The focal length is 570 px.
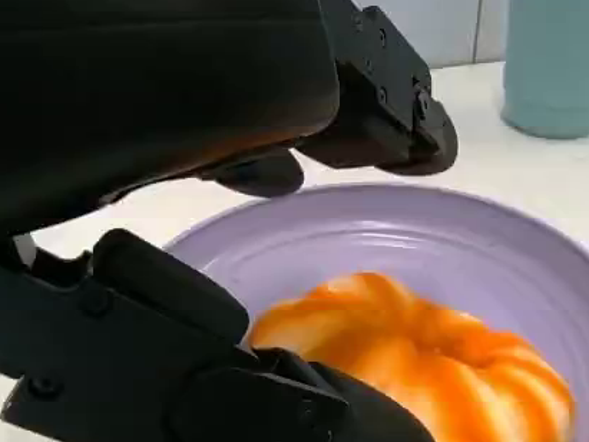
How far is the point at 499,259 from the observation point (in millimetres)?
238

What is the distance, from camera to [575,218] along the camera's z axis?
0.929 feet

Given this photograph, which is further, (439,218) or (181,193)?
(181,193)

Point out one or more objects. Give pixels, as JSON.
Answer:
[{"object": "bread", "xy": [442, 408]}]

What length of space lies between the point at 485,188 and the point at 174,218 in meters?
0.177

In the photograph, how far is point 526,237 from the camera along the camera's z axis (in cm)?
23.3

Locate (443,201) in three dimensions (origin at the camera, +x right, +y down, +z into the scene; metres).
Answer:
(0.070, -0.009, 0.261)

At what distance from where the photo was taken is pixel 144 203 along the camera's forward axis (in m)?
0.344

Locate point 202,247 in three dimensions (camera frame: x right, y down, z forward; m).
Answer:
(-0.041, 0.012, 0.258)

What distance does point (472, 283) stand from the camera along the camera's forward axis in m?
0.236

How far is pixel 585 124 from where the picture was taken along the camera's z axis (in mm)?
346

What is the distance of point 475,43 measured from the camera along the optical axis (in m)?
0.467

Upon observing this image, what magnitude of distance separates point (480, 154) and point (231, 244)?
17.8 cm

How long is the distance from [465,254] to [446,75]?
0.259m

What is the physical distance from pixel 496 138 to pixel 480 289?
0.168m

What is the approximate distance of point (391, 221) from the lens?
0.270 meters
